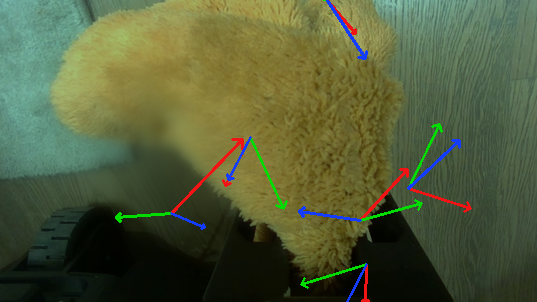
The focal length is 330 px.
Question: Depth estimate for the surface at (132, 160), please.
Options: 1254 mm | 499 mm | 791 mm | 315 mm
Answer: 499 mm

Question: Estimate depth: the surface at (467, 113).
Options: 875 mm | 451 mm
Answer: 451 mm

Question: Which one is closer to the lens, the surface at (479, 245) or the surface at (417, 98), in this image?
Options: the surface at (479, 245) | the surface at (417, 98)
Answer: the surface at (417, 98)

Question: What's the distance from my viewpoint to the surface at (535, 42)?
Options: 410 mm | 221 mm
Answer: 410 mm

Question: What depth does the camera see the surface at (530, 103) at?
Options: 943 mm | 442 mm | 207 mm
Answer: 442 mm

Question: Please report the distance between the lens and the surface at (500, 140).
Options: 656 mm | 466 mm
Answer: 466 mm

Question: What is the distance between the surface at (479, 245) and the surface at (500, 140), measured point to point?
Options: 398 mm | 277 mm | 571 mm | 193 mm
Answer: 193 mm

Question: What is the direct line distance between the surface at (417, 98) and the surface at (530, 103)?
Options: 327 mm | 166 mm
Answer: 166 mm

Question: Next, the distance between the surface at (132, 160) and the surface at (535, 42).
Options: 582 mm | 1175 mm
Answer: 582 mm

